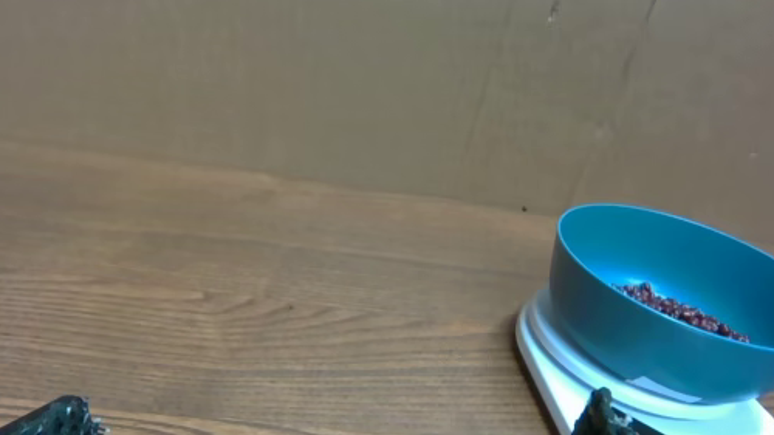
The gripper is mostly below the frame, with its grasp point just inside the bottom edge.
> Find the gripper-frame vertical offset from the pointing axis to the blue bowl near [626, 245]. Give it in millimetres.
In the end effector's frame, the vertical correction needed to align with the blue bowl near [626, 245] is 104mm down.
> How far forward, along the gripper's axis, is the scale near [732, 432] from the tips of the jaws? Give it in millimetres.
159mm ahead.
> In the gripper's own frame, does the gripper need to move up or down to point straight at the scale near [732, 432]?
In the end effector's frame, pointing straight at the scale near [732, 432] requires the gripper to move down.
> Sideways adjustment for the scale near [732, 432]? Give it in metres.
0.247m to the right to line up with the scale near [732, 432].
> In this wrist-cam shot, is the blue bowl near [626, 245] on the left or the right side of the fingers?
From what I can see, right.
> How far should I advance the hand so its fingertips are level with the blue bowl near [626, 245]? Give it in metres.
0.294m ahead.
